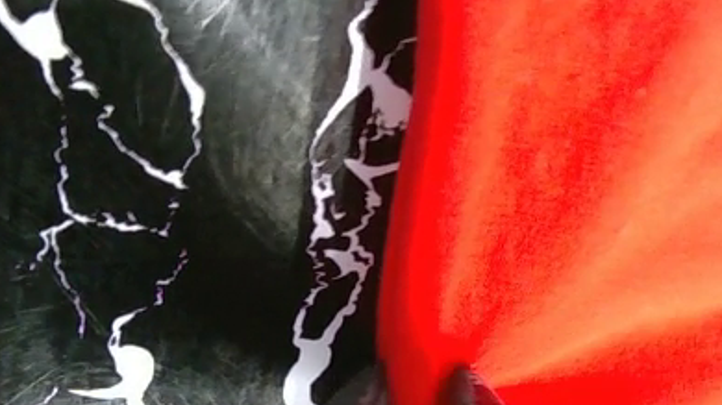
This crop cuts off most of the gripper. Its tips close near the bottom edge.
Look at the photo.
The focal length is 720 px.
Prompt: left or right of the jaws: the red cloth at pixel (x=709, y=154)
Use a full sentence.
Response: The red cloth at pixel (x=709, y=154) is positioned to the gripper's right.

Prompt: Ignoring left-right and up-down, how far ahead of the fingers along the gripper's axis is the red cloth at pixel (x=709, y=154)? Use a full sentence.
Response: For the fingertips to be even with the red cloth at pixel (x=709, y=154), the arm must advance 0.05 meters.

